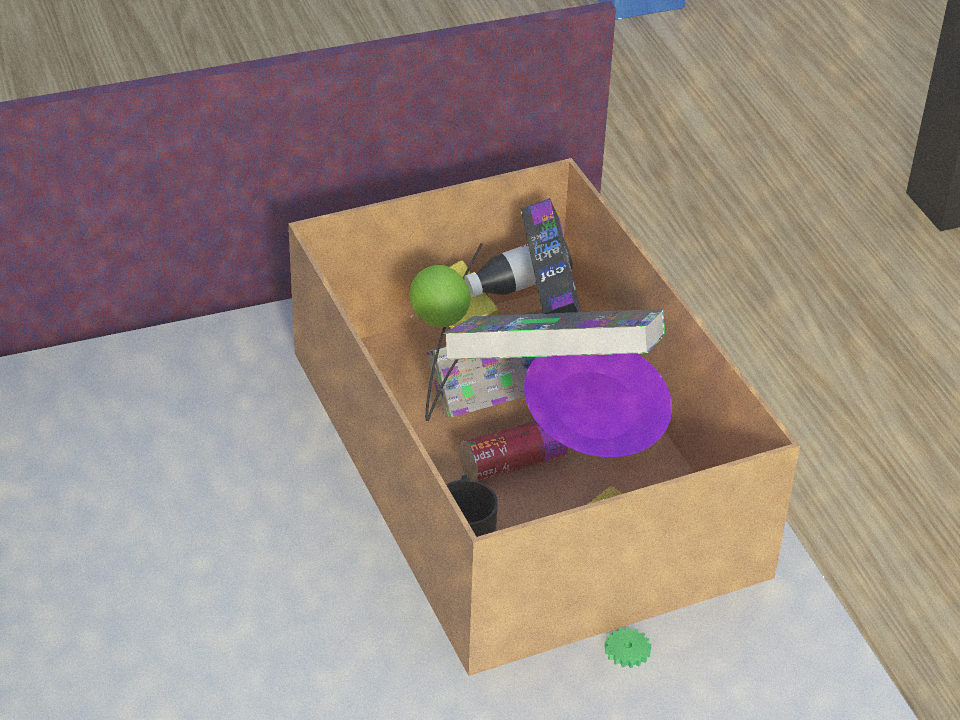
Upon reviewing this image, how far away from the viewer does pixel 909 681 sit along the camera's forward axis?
9.720 feet

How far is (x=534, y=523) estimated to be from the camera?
203.7cm

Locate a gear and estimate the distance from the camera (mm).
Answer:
[624, 653], 2178 mm

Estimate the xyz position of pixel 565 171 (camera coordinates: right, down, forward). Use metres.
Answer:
(0.115, -0.253, 2.552)

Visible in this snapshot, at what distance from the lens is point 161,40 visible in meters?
4.305

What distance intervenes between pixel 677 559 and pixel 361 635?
0.375 meters

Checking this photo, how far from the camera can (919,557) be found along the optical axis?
3.163 m

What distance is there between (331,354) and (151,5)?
2268 mm

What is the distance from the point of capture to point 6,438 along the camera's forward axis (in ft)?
7.970

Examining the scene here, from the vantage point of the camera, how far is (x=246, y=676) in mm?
2149

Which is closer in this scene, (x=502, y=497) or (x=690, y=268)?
(x=502, y=497)

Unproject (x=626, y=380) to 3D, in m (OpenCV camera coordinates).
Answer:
(0.180, 0.025, 2.333)

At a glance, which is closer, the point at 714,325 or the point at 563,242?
the point at 563,242

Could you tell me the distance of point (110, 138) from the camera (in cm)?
242.5

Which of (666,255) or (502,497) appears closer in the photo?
(502,497)

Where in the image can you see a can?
[508, 451]

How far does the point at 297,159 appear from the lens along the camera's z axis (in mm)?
2547

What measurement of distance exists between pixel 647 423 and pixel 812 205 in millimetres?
1725

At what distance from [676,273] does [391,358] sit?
127.1 cm
